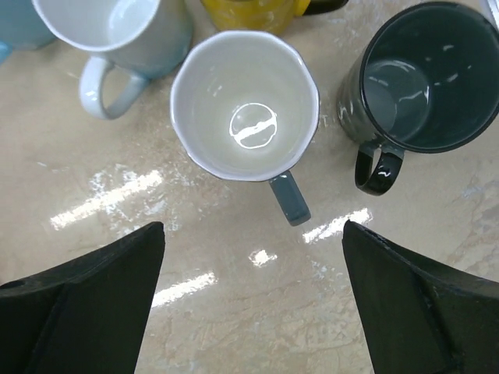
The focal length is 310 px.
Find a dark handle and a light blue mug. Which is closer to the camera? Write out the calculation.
Dark handle: at (284, 187), depth ≈ 18.3 cm
Light blue mug: at (23, 30), depth ≈ 24.2 cm
Comparison: 18.3 < 24.2
Answer: dark handle
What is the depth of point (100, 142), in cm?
28.9
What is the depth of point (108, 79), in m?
0.283
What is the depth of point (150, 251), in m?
0.129
